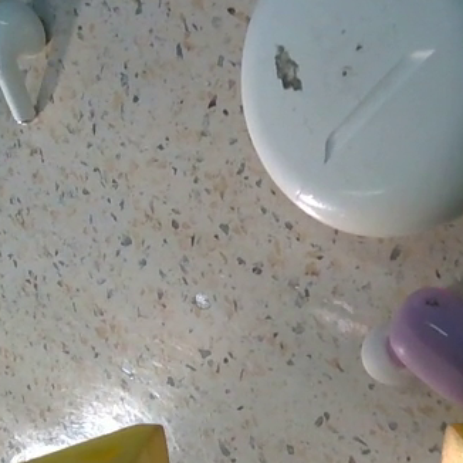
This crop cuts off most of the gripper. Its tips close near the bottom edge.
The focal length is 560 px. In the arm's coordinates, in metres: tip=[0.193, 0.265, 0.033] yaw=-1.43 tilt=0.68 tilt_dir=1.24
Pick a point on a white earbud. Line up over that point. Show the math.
White earbud: at (14, 29)
Going straight down, the gripper lands at: (373, 401)
Error right in the image ≈ -0.100 m
Error up in the image ≈ 0.083 m
Image right, in the arm's axes = (cos(yaw), sin(yaw)) = (cos(-1.43), sin(-1.43)) = (0.140, -0.990)
Image up, in the arm's axes = (-sin(yaw), cos(yaw)) = (0.990, 0.140)
Move = error right × image right + error up × image up = -0.100 × (0.140, -0.990) + 0.083 × (0.990, 0.140) = (0.068, 0.111) m
Target = tip + move = (0.193, 0.265) + (0.068, 0.111) = (0.261, 0.376) m
Distance to move = √(0.068² + 0.111²) = 0.130 m
Lined up before moving (within 0.02 m)? 0.130 ≥ 0.02, so no
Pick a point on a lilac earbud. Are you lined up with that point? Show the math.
Lilac earbud: at (440, 340)
Going straight down, the gripper lands at: (373, 401)
Error right in the image ≈ 0.019 m
Error up in the image ≈ 0.021 m
Image right, in the arm's axes = (cos(yaw), sin(yaw)) = (cos(-1.43), sin(-1.43)) = (0.140, -0.990)
Image up, in the arm's axes = (-sin(yaw), cos(yaw)) = (0.990, 0.140)
Move = error right × image right + error up × image up = 0.019 × (0.140, -0.990) + 0.021 × (0.990, 0.140) = (0.023, -0.016) m
Target = tip + move = (0.193, 0.265) + (0.023, -0.016) = (0.216, 0.249) m
Distance to move = √(0.023² + (-0.016)²) = 0.028 m
Lined up (within 0.02 m)? 0.028 ≥ 0.02, so no
